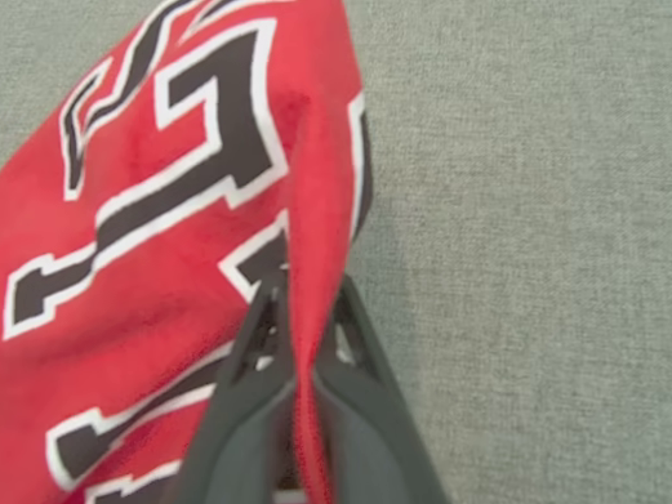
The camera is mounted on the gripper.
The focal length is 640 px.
Less than 20 inches between the lens and point <605, 191>? Write 1 for yes and 0 for no.
Answer: 1
I'd like to know which is nearer the camera: point <640, 476> or point <622, 183>.
Answer: Point <640, 476> is in front.
please estimate depth for point <516, 99>
I need it in inches.
Answer: The depth is 8.4 inches.
